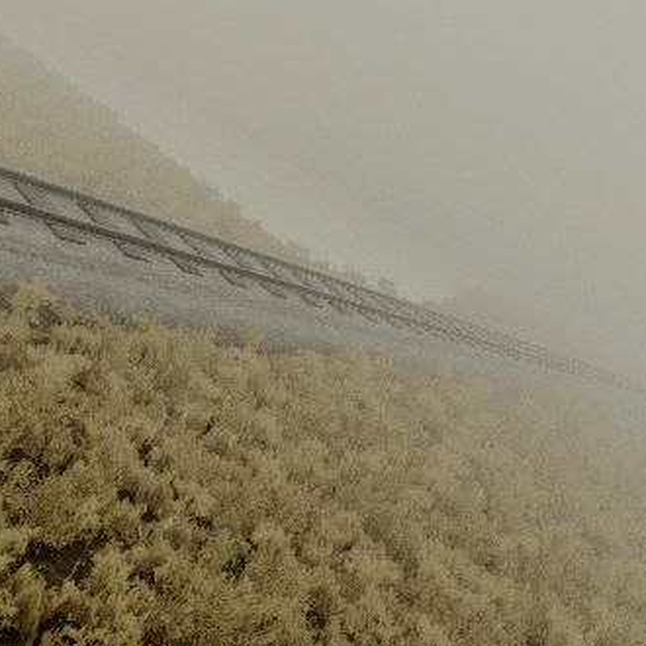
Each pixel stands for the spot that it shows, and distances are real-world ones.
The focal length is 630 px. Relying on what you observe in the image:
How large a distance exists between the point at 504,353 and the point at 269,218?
504 inches

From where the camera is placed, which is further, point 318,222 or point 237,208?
point 318,222

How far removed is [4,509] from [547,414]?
17174 millimetres

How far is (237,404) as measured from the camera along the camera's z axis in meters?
7.86

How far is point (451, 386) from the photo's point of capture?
51.5 ft

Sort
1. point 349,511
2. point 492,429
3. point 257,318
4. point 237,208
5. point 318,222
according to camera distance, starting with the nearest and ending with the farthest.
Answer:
point 349,511 → point 257,318 → point 492,429 → point 237,208 → point 318,222

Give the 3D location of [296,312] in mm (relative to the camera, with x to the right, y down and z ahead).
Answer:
(-583, -193, 13175)

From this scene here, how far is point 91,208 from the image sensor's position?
1130 cm

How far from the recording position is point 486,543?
9.15 metres

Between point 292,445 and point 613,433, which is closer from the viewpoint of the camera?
point 292,445

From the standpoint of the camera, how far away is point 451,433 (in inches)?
470

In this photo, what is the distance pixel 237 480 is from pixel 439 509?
3.67m

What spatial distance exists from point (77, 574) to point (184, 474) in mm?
1842

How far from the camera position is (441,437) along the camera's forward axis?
1210 centimetres

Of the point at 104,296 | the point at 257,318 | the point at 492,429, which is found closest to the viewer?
the point at 104,296

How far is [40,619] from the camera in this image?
4207 mm

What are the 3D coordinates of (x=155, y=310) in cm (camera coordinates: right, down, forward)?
(-254, -17, 929)

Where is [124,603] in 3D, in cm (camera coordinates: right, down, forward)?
(-134, 191, 403)
